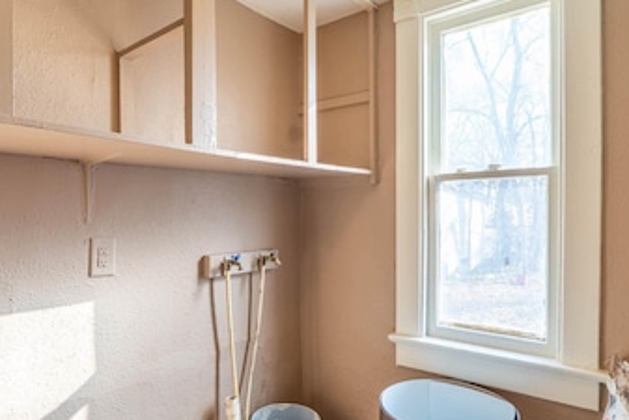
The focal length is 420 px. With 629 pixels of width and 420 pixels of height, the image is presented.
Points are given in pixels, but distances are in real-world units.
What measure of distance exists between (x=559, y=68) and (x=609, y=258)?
0.68 m

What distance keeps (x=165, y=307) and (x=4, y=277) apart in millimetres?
538

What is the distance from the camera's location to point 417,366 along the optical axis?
1.81 m

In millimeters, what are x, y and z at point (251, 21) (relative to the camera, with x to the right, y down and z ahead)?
(-304, -868, 1952)

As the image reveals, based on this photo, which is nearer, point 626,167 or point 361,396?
point 626,167

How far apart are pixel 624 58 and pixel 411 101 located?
2.36 ft

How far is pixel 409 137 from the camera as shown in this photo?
186 cm

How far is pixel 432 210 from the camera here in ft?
6.09

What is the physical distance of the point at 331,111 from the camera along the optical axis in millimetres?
2098

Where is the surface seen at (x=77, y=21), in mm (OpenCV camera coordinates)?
(-764, -601, 1321)

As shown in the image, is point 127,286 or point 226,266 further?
point 226,266

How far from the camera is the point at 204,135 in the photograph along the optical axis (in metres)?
1.15

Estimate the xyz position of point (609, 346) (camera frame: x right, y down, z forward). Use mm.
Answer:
(959, 449, 1448)

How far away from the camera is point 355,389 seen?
2015 mm

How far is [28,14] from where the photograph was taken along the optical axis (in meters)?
1.21

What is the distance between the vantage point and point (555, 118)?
1.58m

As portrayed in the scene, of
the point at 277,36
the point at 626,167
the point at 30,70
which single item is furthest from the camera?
the point at 277,36

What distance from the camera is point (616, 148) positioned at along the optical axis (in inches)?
57.0

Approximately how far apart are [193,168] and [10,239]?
64 centimetres

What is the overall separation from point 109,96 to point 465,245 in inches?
57.8

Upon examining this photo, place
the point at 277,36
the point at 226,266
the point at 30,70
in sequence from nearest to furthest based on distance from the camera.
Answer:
1. the point at 30,70
2. the point at 226,266
3. the point at 277,36

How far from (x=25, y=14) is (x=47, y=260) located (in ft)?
2.38
